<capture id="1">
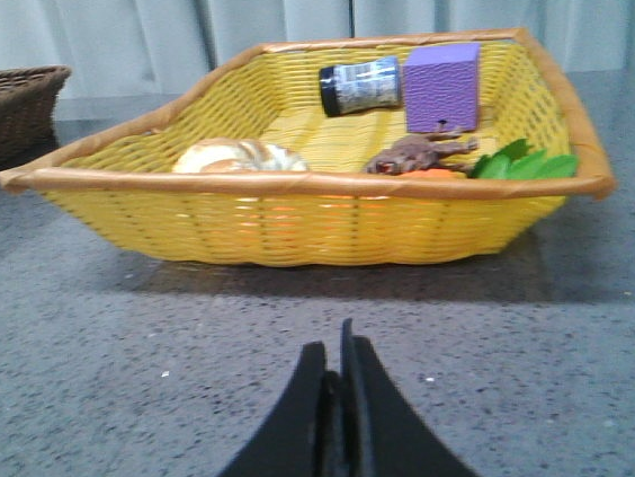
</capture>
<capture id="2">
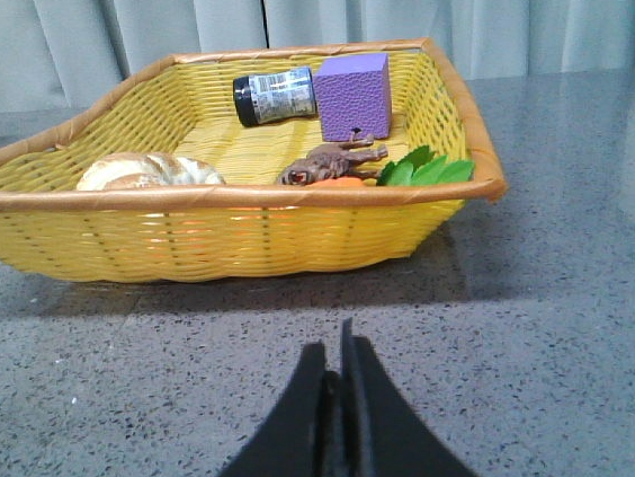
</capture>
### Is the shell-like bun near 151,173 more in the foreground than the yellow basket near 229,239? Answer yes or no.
no

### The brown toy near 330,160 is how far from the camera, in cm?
37.1 centimeters

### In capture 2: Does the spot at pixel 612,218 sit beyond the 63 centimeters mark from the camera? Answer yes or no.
no

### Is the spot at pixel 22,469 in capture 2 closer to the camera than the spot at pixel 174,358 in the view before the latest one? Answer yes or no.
yes

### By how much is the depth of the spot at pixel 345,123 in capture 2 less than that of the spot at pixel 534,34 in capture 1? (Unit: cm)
20.1 centimeters

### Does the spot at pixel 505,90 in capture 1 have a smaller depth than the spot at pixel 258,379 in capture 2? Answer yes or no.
no

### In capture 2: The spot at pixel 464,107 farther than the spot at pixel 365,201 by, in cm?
9.9 centimeters

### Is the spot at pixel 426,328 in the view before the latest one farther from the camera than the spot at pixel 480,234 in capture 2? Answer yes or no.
no

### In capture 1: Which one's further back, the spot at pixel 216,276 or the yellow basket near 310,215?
the spot at pixel 216,276

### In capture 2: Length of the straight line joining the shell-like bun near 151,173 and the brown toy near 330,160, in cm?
11.5 centimeters

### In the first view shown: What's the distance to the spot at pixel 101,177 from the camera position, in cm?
26.7 centimeters

